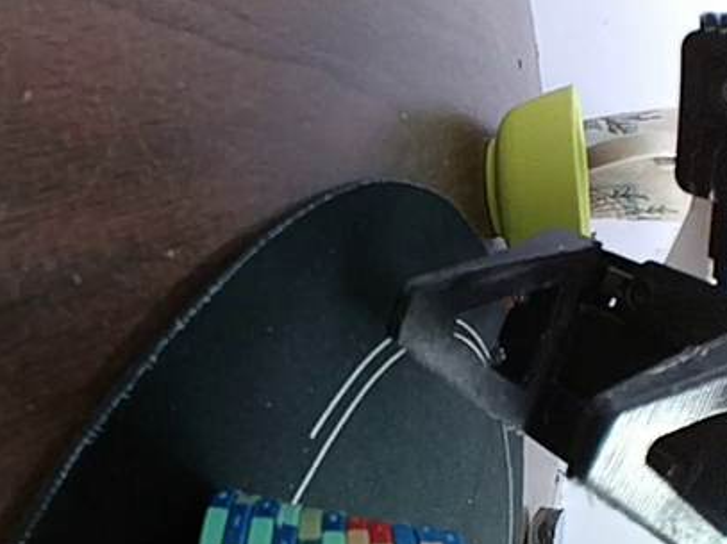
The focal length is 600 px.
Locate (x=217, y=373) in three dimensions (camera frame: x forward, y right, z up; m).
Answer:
(0.100, -0.025, -0.018)

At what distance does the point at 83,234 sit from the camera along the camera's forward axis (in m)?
0.078

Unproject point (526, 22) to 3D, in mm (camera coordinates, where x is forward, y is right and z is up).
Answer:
(552, 164, 249)

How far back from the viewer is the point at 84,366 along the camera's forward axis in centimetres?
7.7

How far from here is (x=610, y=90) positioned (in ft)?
2.168

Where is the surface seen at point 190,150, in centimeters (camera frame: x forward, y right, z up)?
(10.0, -3.0, 2.1)

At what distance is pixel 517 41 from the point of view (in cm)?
47.8

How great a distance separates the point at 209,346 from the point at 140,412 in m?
0.019

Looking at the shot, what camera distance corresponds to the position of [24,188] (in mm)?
68

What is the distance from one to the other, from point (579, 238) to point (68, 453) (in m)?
0.159

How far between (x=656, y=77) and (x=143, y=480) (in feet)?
2.368

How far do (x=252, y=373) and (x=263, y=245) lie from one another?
0.025 metres

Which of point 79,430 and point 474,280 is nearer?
point 79,430

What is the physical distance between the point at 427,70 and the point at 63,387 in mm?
196

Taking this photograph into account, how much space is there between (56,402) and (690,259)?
0.185 m

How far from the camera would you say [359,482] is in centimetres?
15.5

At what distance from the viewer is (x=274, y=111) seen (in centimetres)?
12.5

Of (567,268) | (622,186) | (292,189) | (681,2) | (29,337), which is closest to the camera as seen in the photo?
(29,337)

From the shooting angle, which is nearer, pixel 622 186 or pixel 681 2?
pixel 622 186

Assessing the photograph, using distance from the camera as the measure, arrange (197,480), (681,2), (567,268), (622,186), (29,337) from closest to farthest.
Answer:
(29,337)
(197,480)
(567,268)
(622,186)
(681,2)

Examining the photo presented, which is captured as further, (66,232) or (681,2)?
(681,2)

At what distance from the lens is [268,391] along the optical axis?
116mm

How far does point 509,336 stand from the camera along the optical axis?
0.614 feet
